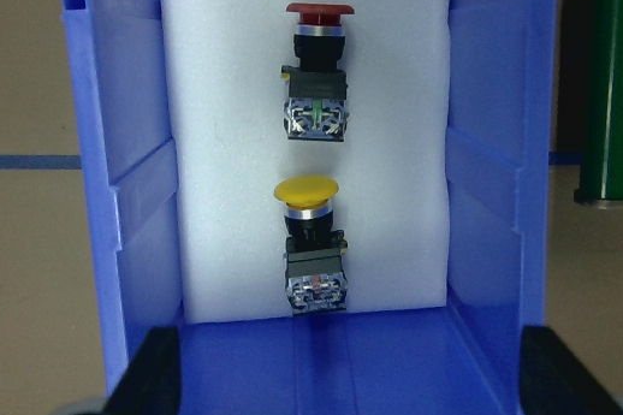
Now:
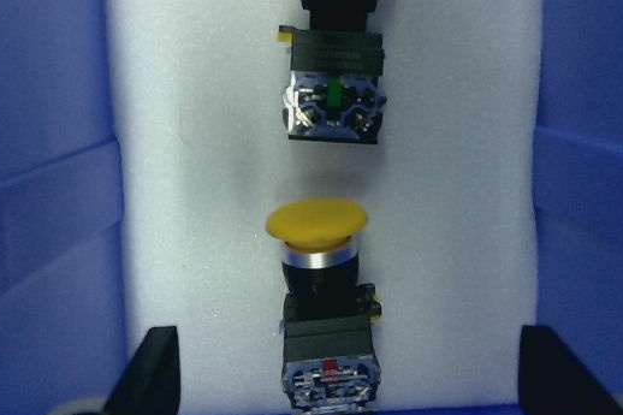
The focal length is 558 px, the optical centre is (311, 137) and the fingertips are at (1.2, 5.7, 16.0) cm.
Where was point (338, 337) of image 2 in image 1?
[321, 262]
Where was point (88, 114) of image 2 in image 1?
[159, 124]
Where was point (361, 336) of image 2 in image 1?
[335, 261]
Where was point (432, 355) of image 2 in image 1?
[382, 274]
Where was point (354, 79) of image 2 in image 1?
[328, 102]
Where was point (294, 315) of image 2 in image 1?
[292, 249]
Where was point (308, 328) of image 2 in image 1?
[302, 257]
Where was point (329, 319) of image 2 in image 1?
[315, 250]
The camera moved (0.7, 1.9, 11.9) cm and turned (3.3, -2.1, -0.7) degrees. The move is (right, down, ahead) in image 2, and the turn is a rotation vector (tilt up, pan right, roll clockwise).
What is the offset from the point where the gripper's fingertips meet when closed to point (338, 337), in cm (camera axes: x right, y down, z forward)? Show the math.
In image 1: (321, 262)
Lens distortion: small
Corrected for the turn = (321, 262) rotated by (-3.3, 2.1, 0.7) degrees = (340, 297)
Parallax in y = 297 − 337 = -40 px
Pixels from centre = 297 − 137 = 160 px
Depth = (focal length × move down − pixels from centre × move ahead) / parallax = (558 × 1.9 − 160 × 11.9) / (-40) = (1060.2 − 1904) / (-40) = -843.8 / (-40) = 21.1 cm
Right of the camera = (x − centre x) × depth / focal length = (338 − 311) × 21.1 / 558 = 1.0 cm
Down from the camera = (y − centre y) × depth / focal length = (337 − 137) × 21.1 / 558 = 7.6 cm
From the fingertips = (right, down, depth) − fingertips = (1.0, 7.6, 21.1) − (1.2, 5.7, 16.0) = (-0.2, 1.9, 5.1) cm
Between the fingers? no
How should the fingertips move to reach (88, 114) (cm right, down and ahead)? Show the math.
In image 1: (159, 124)
Lens distortion: small
Corrected for the turn = (159, 124) rotated by (-3.3, 2.1, 0.7) degrees = (181, 154)
Parallax in x = 181 − 88 = 93 px
Pixels from centre = 181 − 311 = -130 px
Depth = (focal length × move right − pixels from centre × move ahead) / parallax = (558 × 0.7 − (-130) × 11.9) / 93 = (390.6 − (-1547)) / 93 = 1937.6 / 93 = 20.8 cm
Right of the camera = (x − centre x) × depth / focal length = (88 − 311) × 20.8 / 558 = -8.3 cm
Down from the camera = (y − centre y) × depth / focal length = (114 − 137) × 20.8 / 558 = -0.9 cm
From the fingertips = (right, down, depth) − fingertips = (-8.3, -0.9, 20.8) − (1.2, 5.7, 16.0) = (-9.5, -6.6, 4.8) cm
Between the fingers? no
